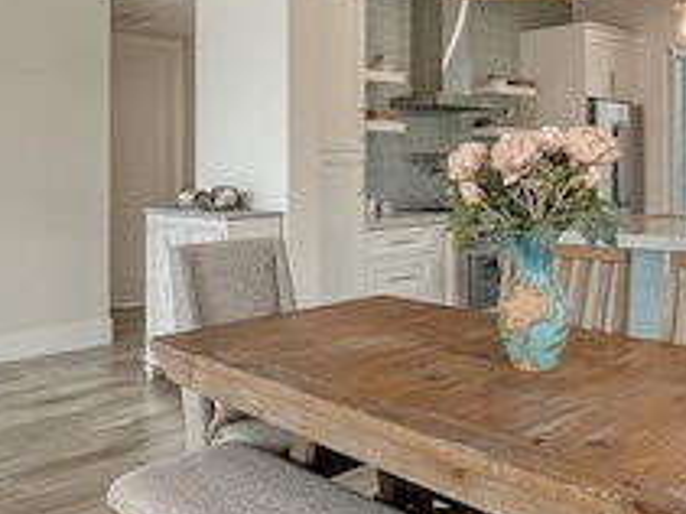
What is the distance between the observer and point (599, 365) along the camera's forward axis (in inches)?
72.5

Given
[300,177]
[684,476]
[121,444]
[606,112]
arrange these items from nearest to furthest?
1. [684,476]
2. [121,444]
3. [300,177]
4. [606,112]

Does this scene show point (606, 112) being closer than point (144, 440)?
No

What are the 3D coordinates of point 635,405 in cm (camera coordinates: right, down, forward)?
(55, 27, 157)

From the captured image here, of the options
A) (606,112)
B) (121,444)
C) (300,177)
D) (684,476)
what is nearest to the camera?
(684,476)

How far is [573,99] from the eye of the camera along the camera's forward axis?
6393 millimetres

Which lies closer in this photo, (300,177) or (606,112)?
(300,177)

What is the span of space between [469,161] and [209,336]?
2.79ft

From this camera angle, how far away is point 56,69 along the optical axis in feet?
15.9

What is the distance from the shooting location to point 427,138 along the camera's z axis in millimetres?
6076

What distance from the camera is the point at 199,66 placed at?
4492 millimetres

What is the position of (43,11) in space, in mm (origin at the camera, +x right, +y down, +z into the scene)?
(-1995, -1634, 4744)

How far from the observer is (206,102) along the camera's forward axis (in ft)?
14.6

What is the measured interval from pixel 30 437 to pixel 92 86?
257 cm

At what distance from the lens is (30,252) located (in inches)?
190

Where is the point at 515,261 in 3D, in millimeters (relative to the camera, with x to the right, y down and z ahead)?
(376, -2, 1778)

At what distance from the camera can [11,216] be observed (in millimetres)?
4710

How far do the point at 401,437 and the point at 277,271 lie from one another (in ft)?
4.03

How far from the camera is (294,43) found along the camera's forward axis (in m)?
3.98

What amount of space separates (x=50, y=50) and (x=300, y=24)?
1905 mm

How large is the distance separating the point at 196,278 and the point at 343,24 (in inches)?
108

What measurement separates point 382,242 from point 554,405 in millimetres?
3380
